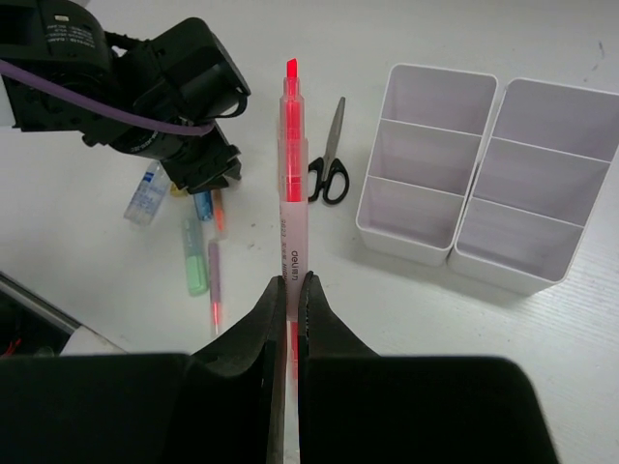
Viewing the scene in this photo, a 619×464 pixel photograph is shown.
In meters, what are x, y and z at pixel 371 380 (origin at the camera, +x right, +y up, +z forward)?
(0.005, -0.012, 0.032)

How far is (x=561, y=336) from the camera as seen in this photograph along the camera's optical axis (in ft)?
1.217

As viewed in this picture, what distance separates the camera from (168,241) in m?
0.500

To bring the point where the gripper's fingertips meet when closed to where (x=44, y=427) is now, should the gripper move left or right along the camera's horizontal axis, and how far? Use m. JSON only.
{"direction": "left", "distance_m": 0.016}

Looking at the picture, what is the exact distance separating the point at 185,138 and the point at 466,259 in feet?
0.934

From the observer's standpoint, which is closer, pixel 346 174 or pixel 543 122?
pixel 543 122

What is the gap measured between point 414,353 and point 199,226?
301 millimetres

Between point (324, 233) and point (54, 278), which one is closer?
point (324, 233)

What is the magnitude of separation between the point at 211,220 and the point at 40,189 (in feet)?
0.988

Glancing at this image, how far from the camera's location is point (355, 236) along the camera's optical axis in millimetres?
449

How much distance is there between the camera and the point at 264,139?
520 millimetres

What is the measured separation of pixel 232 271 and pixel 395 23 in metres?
0.413

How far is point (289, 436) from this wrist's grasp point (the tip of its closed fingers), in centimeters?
8.8

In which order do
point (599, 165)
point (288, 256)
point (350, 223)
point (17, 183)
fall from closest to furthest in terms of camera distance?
point (288, 256)
point (599, 165)
point (350, 223)
point (17, 183)

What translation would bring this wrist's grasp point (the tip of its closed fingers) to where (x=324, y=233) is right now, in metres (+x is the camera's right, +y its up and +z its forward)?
(0.021, 0.021, 0.309)

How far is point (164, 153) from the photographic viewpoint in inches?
13.23

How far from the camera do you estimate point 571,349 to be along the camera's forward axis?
366mm

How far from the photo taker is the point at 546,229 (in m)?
0.337

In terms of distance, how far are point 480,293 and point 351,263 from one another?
0.140m

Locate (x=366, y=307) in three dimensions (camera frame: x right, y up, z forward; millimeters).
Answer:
(60, -80, 420)

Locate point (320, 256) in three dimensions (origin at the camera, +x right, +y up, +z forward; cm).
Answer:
(1.1, -2.6, 45.0)

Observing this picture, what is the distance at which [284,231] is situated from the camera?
13.3cm

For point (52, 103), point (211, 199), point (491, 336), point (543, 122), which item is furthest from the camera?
point (211, 199)

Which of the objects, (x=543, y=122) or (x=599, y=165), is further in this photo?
(x=543, y=122)

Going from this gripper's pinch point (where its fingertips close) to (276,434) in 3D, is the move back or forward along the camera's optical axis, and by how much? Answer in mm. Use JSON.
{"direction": "back", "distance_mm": 76}

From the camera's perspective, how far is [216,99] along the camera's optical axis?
30.8 centimetres

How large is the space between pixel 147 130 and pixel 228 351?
10.65 inches
